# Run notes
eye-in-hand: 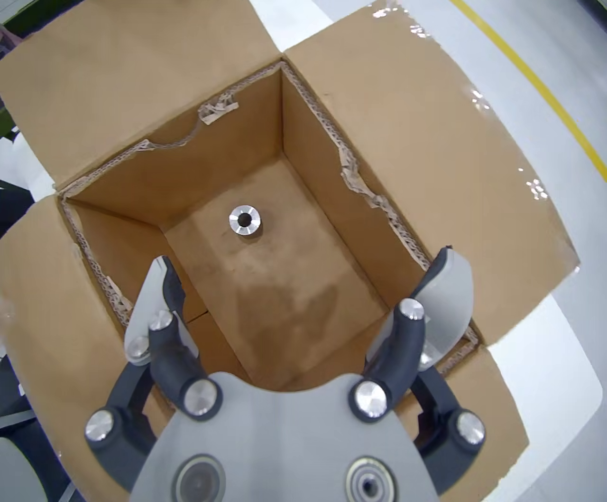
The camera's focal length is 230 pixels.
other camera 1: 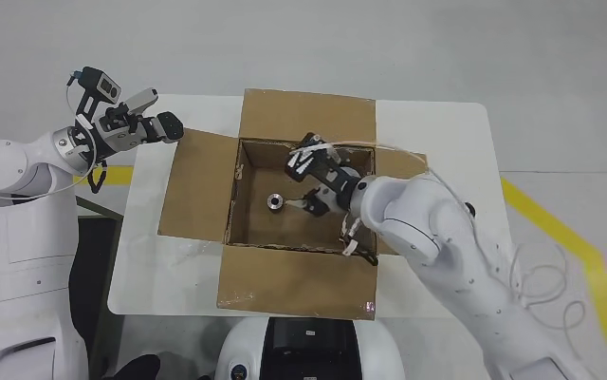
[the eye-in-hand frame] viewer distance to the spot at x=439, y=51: 19 cm
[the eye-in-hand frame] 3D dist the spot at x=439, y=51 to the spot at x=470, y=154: 10 cm
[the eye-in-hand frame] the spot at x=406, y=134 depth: 18 cm
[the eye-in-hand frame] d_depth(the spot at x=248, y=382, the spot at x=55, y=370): 13 cm
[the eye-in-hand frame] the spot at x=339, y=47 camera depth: 19 cm
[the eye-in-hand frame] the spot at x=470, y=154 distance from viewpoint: 18 cm
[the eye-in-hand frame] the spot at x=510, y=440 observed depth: 16 cm
